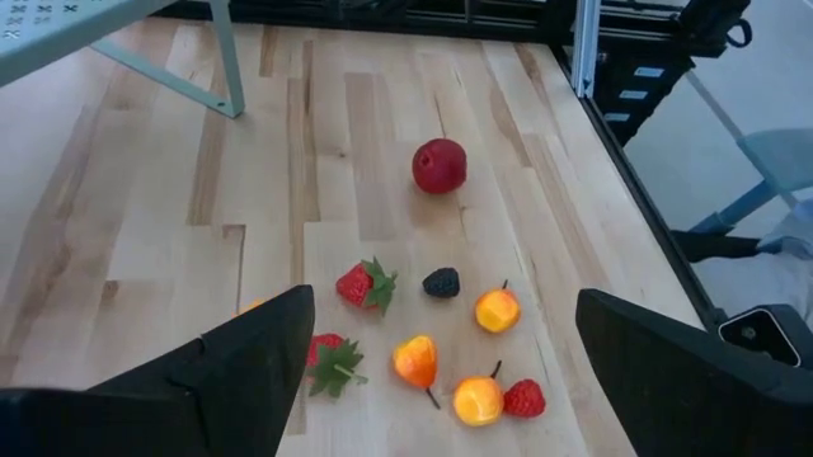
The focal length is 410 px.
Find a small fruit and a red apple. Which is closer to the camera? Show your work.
Small fruit: pixel (365, 286), depth: about 27.6 cm
Red apple: pixel (438, 160), depth: about 33.4 cm
Comparison: 27.6 < 33.4
Closer to the camera: small fruit
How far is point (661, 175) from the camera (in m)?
1.67
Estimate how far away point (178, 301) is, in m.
0.28
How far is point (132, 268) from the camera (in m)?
0.28
